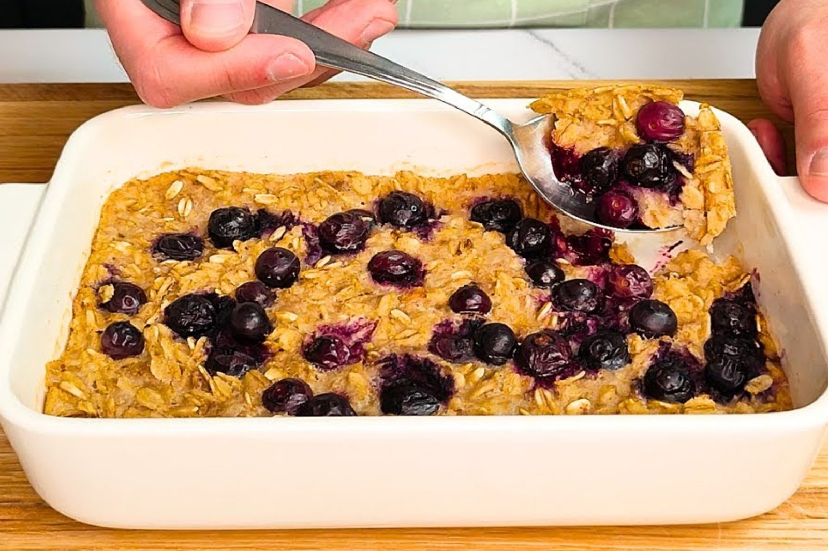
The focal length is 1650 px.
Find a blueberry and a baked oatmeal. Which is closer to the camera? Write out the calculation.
Blueberry: at (326, 406), depth ≈ 44.4 cm
Baked oatmeal: at (404, 297), depth ≈ 48.8 cm
Comparison: 44.4 < 48.8
Closer to the camera: blueberry
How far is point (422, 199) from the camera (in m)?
0.534
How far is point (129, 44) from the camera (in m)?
0.499
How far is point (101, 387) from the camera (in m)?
0.467
